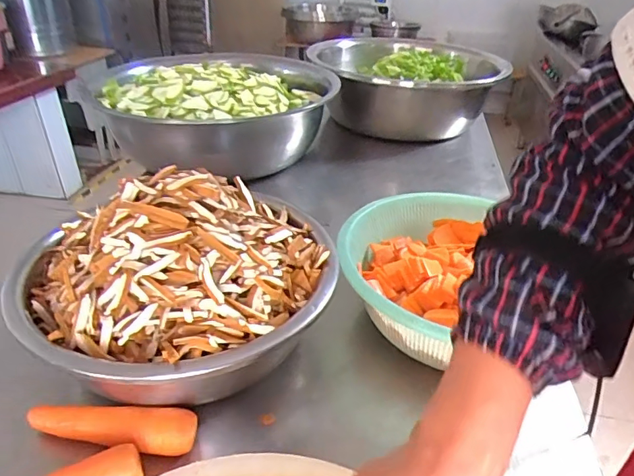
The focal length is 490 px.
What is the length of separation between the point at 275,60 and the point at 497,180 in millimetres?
681

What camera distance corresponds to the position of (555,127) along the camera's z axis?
0.301 metres

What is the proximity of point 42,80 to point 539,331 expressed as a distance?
2.580 metres

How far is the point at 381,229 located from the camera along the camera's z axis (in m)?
0.751

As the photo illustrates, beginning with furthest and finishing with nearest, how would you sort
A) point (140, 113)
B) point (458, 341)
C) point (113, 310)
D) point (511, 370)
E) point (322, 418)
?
1. point (140, 113)
2. point (322, 418)
3. point (113, 310)
4. point (458, 341)
5. point (511, 370)

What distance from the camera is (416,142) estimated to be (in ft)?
4.394

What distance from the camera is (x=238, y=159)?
102.6 cm

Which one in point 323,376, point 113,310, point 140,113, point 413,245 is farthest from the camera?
point 140,113

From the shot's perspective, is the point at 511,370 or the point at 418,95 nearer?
the point at 511,370

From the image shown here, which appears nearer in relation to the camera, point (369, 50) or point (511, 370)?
point (511, 370)

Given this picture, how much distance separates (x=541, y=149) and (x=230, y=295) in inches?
13.20

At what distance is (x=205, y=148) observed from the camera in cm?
97.6

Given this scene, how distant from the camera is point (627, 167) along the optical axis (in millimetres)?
272

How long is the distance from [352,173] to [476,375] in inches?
33.41

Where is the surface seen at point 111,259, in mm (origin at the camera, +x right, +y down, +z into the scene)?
(-214, 22, 509)

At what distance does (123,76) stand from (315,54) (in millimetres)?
517

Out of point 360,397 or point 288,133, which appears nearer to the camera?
point 360,397

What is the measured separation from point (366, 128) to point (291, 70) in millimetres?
264

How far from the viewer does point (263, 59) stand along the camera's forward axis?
4.458ft

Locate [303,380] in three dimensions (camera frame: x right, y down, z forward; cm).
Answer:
(-1.6, 17.2, 59.3)

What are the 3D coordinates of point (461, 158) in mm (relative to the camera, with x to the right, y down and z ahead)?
(362, -200, 1232)

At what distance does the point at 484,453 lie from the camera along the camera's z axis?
27.4cm

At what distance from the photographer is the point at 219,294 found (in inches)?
19.51
